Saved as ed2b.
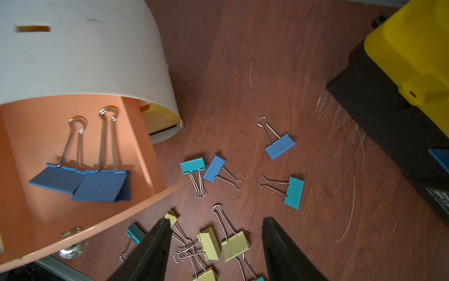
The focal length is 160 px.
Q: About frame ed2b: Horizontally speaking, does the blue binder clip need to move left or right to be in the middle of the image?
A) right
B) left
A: A
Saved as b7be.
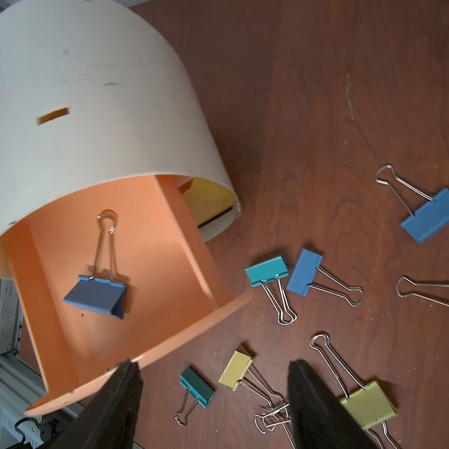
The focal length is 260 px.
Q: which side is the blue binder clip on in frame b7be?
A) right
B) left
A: A
